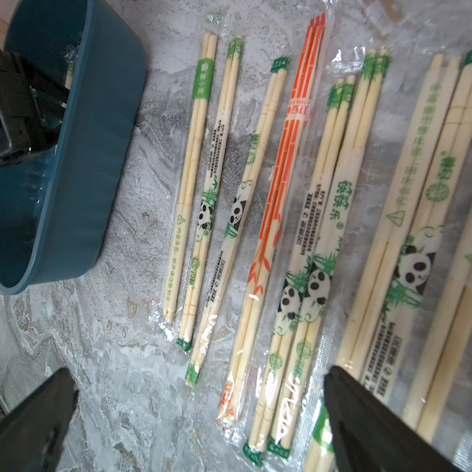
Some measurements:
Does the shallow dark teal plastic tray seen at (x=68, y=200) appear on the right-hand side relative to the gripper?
No.
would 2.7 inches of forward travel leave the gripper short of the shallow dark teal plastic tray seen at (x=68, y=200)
Yes.
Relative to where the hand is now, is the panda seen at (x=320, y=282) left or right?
Hmm, right.
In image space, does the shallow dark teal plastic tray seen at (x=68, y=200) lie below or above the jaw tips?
The shallow dark teal plastic tray seen at (x=68, y=200) appears above the jaw tips in the camera image.
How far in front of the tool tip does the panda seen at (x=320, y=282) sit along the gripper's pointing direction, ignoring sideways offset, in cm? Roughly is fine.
5 centimeters ahead.
